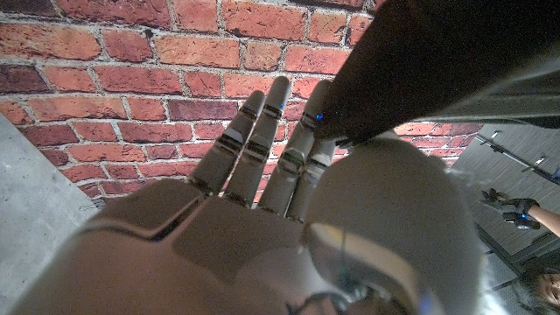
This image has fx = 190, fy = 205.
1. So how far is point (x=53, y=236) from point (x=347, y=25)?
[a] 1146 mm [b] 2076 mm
a
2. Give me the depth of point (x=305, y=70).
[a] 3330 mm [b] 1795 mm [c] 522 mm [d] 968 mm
c
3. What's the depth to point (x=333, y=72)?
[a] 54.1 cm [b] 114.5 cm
a
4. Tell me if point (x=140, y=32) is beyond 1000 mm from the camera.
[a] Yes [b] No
b
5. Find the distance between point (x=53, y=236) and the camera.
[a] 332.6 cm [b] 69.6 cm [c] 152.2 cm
b
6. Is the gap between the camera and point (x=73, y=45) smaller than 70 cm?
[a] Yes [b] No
a
